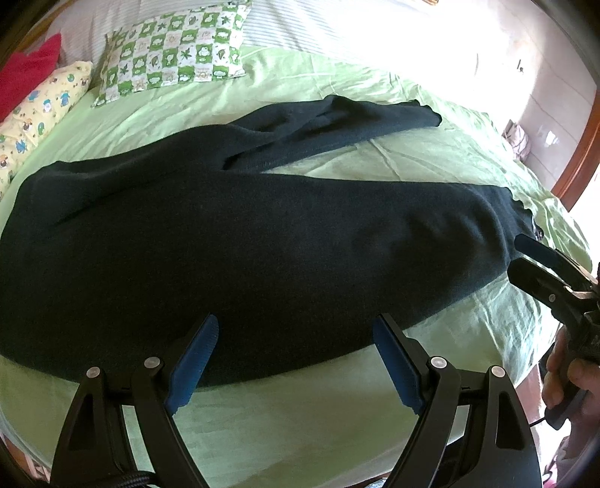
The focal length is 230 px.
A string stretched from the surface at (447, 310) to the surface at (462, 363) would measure 4.3cm.
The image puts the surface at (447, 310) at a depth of 14.1cm.
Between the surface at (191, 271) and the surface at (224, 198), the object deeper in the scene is the surface at (224, 198).
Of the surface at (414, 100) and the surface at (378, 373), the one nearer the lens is the surface at (378, 373).
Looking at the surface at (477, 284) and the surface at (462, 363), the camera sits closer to the surface at (462, 363).
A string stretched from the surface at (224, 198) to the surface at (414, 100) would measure 43.3cm.
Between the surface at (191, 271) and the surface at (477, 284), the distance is 21.4cm.
